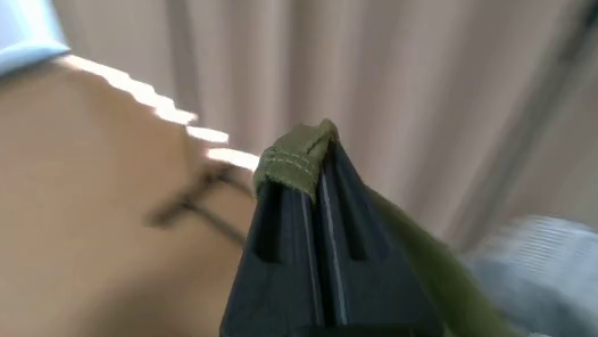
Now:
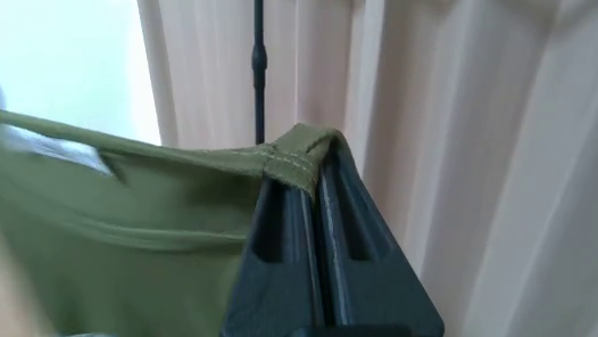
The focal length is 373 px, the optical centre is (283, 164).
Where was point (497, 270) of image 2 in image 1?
[402, 102]
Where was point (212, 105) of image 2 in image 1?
out of view
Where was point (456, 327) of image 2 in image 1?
[368, 163]
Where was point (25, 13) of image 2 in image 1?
out of view
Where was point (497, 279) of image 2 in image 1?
[402, 110]
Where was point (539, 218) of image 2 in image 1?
[437, 44]
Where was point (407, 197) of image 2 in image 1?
[324, 50]
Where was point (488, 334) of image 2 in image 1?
[394, 159]
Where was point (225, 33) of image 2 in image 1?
out of view
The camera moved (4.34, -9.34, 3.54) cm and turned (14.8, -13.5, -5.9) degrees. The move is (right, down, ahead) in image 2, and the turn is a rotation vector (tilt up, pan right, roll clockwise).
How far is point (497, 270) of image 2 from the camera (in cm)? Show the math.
Match in image 1: (402, 102)
Lens distortion: small
Without the rotation = (402, 102) rotated by (-14.8, 13.5, 5.9) degrees = (510, 217)
Disparity in y = 217 - 270 = -53 px
Pixels from centre = 217 - 164 = 53 px
Depth = (focal length × move down - pixels from centre × move ahead) / disparity = (373 × (-9.34) - 53 × 3.54) / (-53) = (-3483.82 - 187.62) / (-53) = -3671.44 / (-53) = 69.3 cm
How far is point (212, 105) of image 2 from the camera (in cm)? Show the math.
Match in image 1: out of view, so can't triangulate
Depth by eye ≈ 146.9 cm
